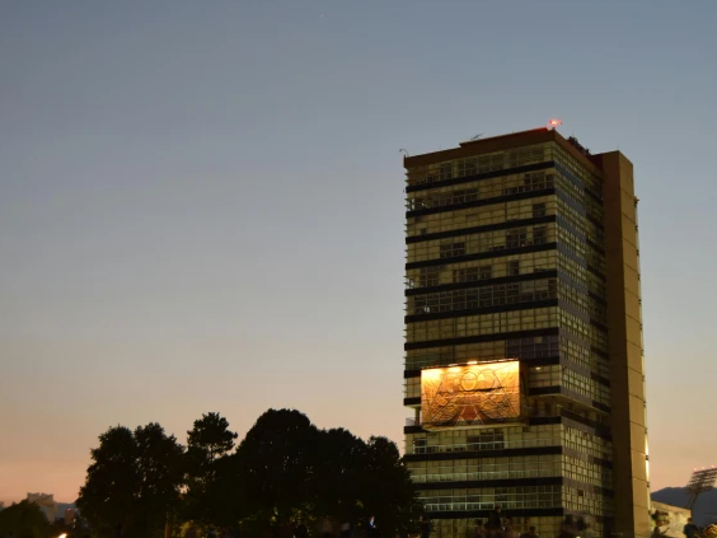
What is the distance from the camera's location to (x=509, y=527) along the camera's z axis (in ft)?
137

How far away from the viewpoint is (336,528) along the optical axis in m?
78.4

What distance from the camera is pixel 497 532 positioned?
45.3m

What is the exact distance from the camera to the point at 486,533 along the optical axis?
52.9m
